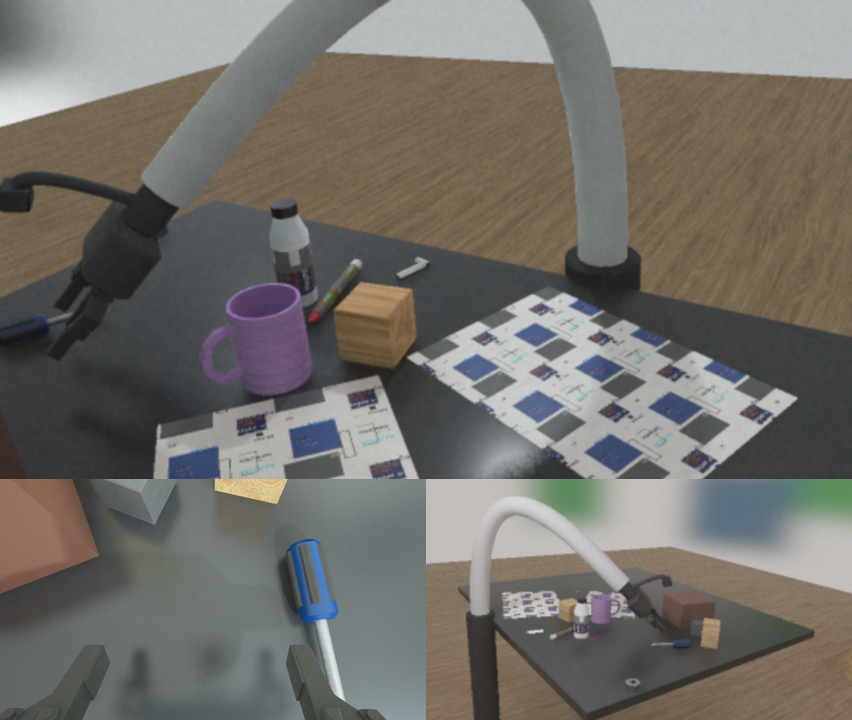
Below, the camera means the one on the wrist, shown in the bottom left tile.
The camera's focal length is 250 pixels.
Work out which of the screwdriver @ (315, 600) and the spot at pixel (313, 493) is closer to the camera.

The screwdriver @ (315, 600).

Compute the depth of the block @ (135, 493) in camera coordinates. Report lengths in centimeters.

It's about 15.7 cm away.

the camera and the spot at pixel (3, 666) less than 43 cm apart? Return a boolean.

true

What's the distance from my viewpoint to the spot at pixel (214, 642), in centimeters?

It's 17.3 cm away.

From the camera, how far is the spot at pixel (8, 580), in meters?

Approximately 0.169 m.

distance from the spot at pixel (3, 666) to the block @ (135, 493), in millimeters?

Just about 144 mm.

